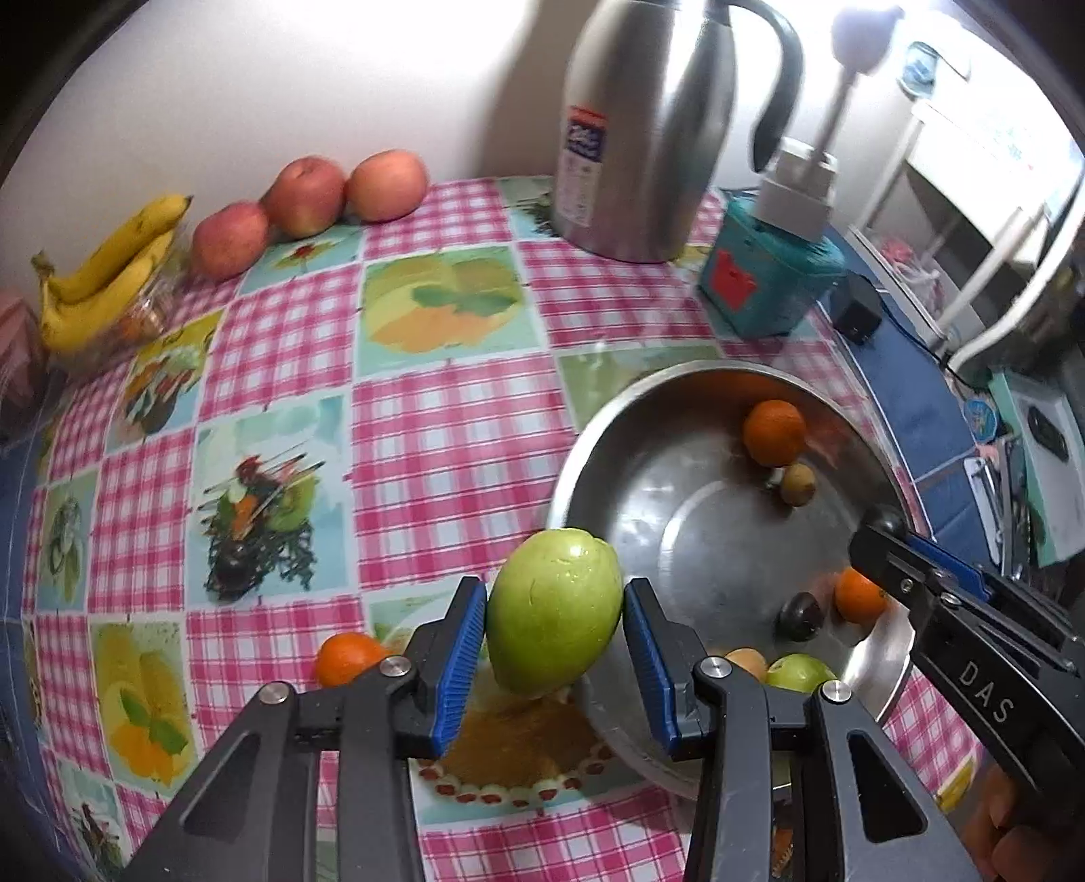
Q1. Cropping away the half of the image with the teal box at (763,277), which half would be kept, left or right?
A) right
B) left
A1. B)

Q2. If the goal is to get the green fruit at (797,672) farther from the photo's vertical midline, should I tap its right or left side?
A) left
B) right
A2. A)

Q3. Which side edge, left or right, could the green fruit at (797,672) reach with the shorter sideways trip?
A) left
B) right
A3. B)

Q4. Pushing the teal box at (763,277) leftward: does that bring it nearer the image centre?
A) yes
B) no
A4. A)

